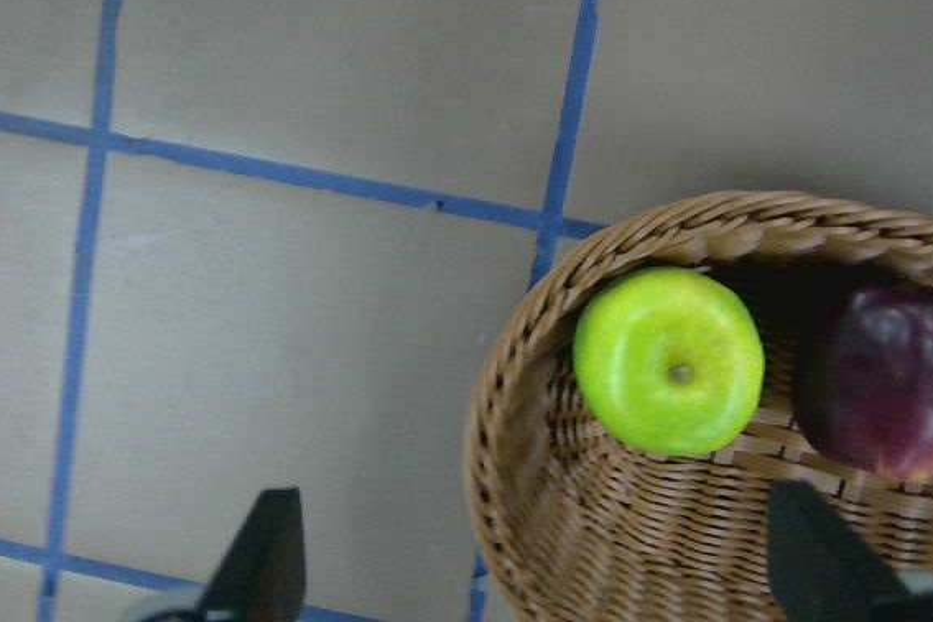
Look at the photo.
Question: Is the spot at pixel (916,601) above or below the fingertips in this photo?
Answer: Below.

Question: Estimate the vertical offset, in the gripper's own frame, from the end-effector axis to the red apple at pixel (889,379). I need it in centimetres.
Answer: Down by 2.1 cm.

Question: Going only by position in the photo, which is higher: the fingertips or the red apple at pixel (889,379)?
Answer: The red apple at pixel (889,379).

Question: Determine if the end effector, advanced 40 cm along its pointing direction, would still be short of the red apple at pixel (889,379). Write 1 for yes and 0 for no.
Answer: 0

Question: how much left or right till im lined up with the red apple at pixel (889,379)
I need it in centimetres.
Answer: Right by 15.7 cm.

